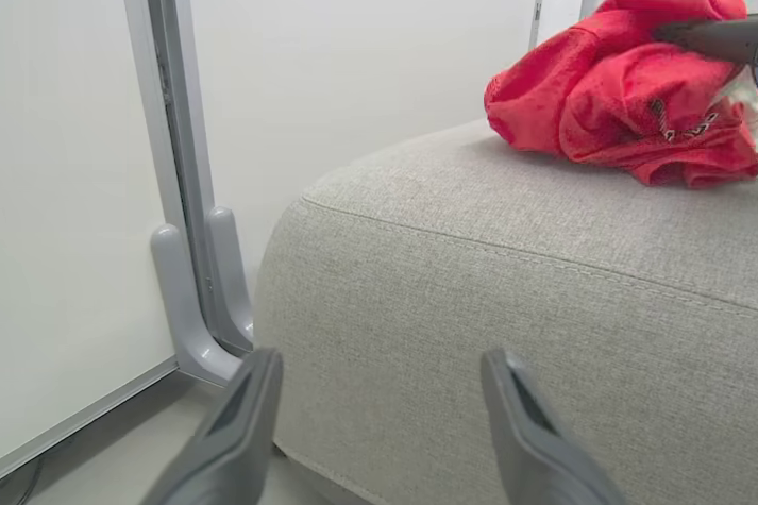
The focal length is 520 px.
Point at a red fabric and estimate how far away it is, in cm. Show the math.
Pixel: (571, 99)
Edge pixels: (486, 110), (737, 74)
Size in the image = sqrt((737 - 486)^2 + (110 - 74)^2) = 254 px
Actual size ≈ 15.1 cm
Depth = focal length * actual size / size in the image = 520 * 15.1 / 254 = 30.9 cm
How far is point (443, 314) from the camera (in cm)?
30.9
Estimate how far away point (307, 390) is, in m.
0.401
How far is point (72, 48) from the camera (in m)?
0.450
